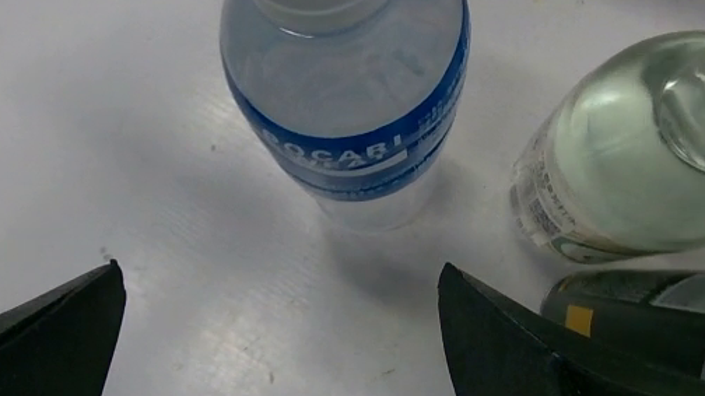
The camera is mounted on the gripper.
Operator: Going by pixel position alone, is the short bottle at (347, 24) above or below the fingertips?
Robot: Above.
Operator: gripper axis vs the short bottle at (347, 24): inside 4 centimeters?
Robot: No
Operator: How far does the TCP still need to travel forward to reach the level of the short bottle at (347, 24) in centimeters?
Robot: Roughly 0.7 centimeters.
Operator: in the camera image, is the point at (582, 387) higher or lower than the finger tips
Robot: Lower.
